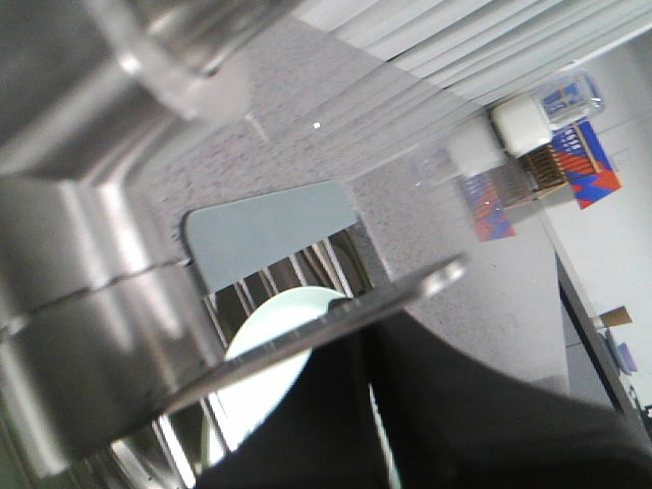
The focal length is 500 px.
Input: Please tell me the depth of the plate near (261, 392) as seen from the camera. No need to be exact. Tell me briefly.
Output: The plate near (261, 392) lies at roughly 0.29 meters from the camera.
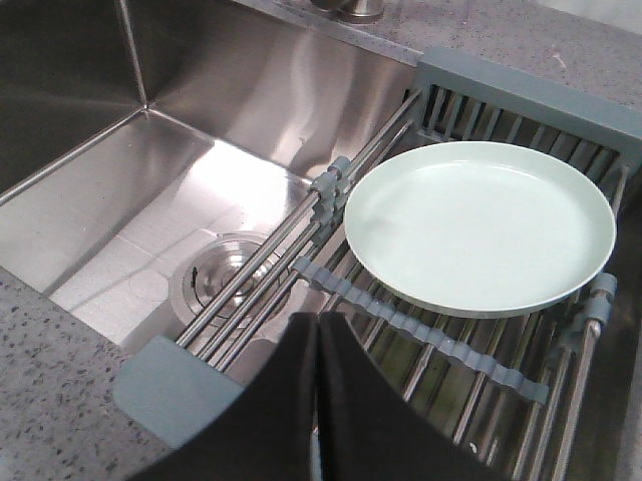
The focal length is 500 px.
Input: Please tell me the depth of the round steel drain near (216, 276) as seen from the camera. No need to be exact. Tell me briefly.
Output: The round steel drain near (216, 276) lies at roughly 0.49 meters from the camera.
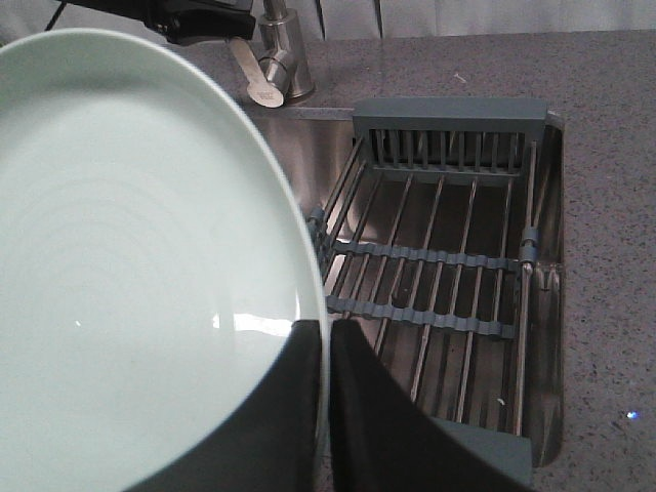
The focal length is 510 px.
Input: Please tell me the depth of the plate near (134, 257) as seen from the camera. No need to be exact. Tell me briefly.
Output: The plate near (134, 257) lies at roughly 0.16 meters from the camera.
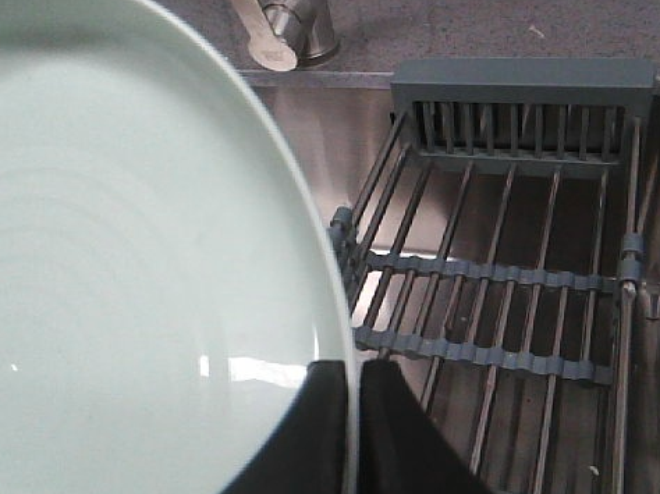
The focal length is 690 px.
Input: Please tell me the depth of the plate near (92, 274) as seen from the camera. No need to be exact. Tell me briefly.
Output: The plate near (92, 274) lies at roughly 0.16 meters from the camera.
